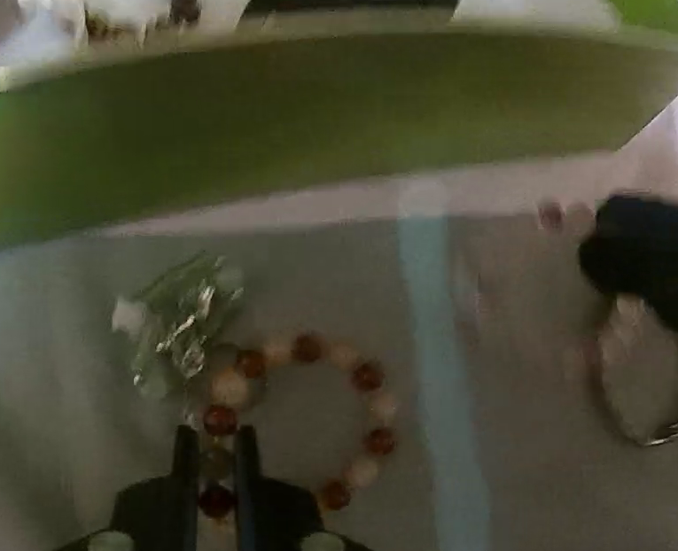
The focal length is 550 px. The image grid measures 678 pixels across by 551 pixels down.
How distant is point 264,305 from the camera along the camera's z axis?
145mm

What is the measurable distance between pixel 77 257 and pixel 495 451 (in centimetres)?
13.1

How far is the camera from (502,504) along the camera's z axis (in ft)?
0.474

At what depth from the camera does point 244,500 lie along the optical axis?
92 millimetres

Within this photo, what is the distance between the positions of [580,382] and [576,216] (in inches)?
2.32

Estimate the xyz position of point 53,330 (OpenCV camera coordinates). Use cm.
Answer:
(-7.4, 1.4, 12.8)

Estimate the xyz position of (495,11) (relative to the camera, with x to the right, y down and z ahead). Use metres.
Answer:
(0.074, -0.114, 0.214)

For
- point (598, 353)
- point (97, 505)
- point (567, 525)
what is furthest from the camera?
point (598, 353)

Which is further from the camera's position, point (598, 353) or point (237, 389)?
point (598, 353)

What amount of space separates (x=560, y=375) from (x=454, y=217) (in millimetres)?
60

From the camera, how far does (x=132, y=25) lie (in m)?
0.166

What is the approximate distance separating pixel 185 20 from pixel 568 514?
20.4 centimetres

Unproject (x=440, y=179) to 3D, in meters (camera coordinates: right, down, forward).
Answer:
(0.033, -0.031, 0.173)

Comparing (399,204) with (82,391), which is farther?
(399,204)

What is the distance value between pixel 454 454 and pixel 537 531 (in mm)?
39

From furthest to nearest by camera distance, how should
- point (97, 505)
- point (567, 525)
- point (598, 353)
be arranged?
point (598, 353) > point (567, 525) > point (97, 505)

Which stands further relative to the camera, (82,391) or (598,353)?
(598,353)

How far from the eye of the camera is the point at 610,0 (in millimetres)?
195

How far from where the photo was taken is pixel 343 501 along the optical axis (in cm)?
13.4

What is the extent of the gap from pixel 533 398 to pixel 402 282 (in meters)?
0.055

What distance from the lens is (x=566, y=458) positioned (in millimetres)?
154

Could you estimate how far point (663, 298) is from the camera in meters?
0.113

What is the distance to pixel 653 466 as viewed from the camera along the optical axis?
163mm
